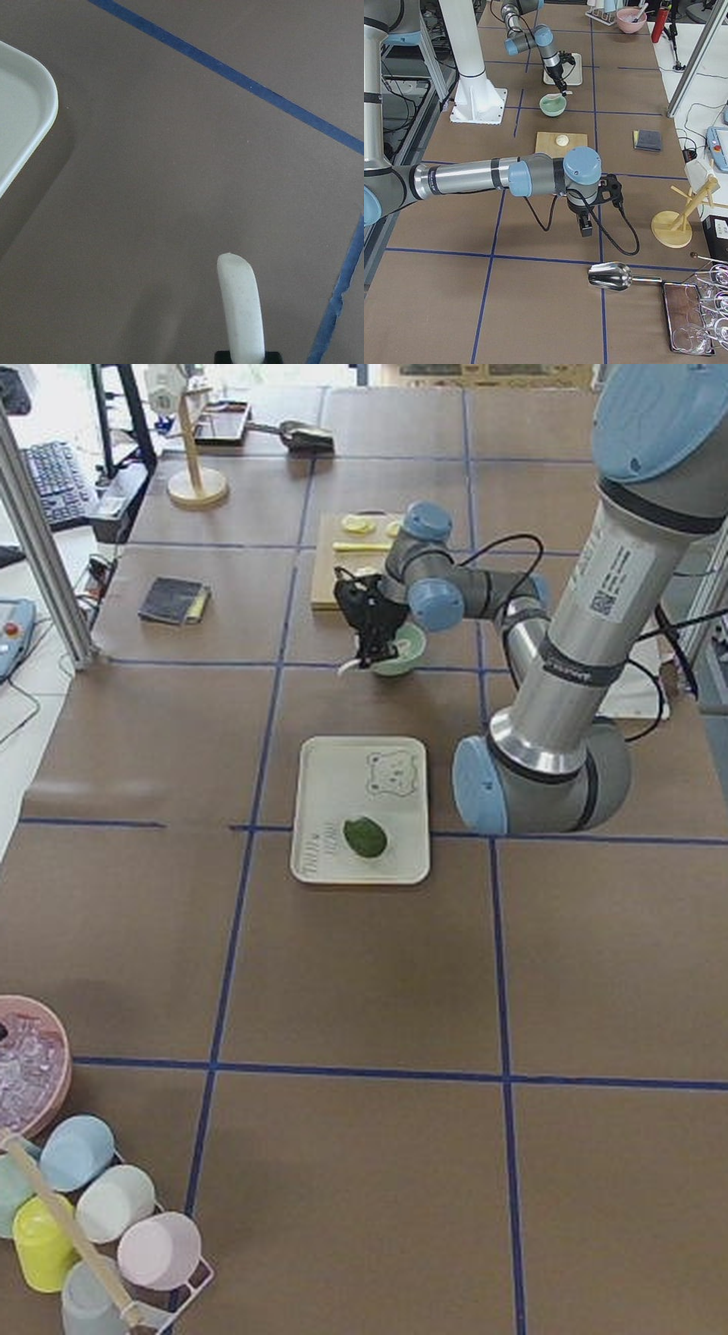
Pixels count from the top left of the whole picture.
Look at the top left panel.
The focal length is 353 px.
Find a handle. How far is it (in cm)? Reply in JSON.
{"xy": [240, 308], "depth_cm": 15.1}
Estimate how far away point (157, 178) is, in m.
0.224
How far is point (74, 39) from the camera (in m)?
0.237
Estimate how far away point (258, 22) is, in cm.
27.1
